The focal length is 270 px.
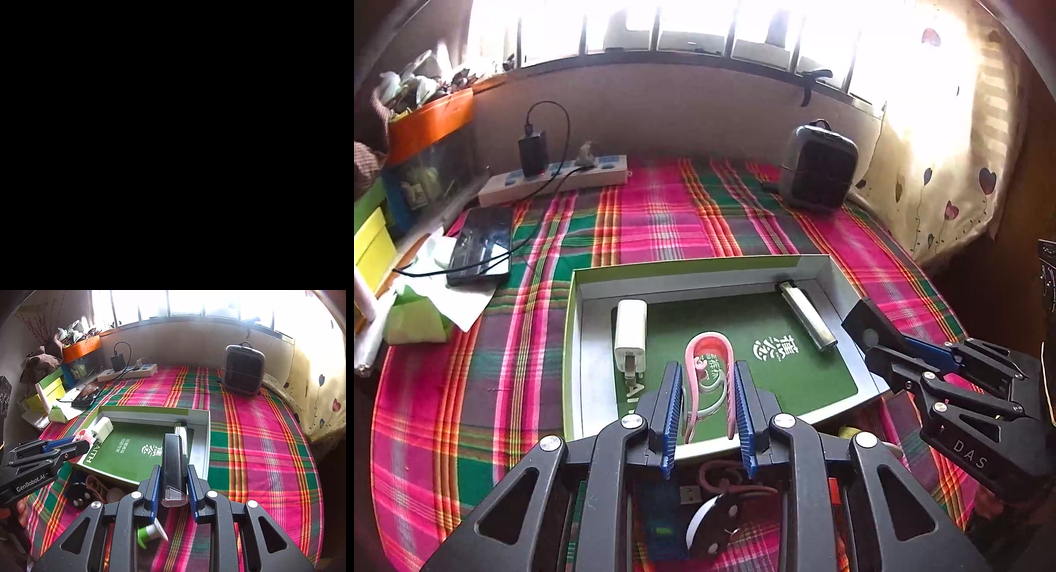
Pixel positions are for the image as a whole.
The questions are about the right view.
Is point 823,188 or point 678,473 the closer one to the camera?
point 678,473

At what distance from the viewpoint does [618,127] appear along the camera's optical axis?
427mm

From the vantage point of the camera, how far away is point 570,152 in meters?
0.44

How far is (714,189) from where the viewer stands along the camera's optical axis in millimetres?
396

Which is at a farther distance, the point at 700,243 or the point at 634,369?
the point at 700,243

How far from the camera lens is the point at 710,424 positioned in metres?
0.17

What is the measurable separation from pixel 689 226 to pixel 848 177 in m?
0.27

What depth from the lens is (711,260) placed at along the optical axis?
0.22 meters

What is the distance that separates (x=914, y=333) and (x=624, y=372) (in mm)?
313

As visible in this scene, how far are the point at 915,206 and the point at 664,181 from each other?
546 millimetres

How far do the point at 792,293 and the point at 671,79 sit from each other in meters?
0.45

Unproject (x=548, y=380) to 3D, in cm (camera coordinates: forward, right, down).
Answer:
(16.7, -11.3, 5.9)

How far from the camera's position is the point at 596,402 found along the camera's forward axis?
162 millimetres

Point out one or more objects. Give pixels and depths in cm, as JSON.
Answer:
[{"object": "blue stick", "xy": [661, 519], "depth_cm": 11.6}, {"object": "pink U-shaped clip", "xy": [706, 348], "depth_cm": 12.2}, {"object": "phone", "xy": [480, 246], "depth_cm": 22.0}, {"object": "small heater", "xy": [819, 171], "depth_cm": 34.7}, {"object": "power strip", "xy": [555, 176], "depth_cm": 33.0}, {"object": "white charger plug", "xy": [631, 331], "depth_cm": 16.6}]

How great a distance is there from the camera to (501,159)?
1.307 ft

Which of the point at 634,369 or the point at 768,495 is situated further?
the point at 634,369

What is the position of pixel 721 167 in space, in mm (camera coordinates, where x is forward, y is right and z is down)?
(472, 33, -251)

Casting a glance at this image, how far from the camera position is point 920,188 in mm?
424
